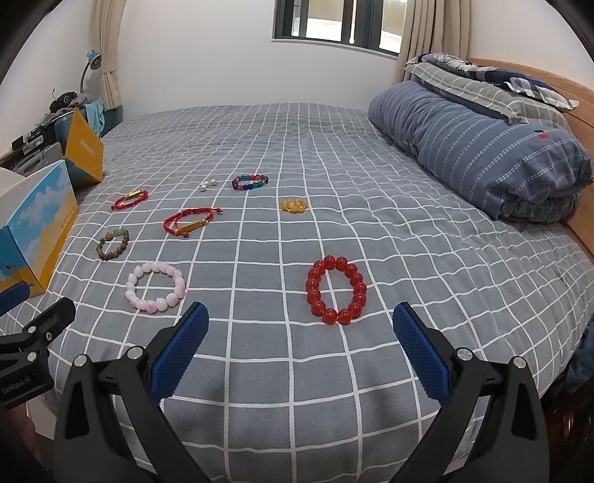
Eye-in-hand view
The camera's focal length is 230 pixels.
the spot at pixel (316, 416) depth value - 12.6 cm
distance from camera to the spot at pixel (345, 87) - 102.0 cm
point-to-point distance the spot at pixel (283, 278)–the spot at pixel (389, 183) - 33.7 cm
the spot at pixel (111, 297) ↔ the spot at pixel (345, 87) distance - 130.4 cm
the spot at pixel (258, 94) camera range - 102.7 cm
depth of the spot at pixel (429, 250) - 28.1 cm
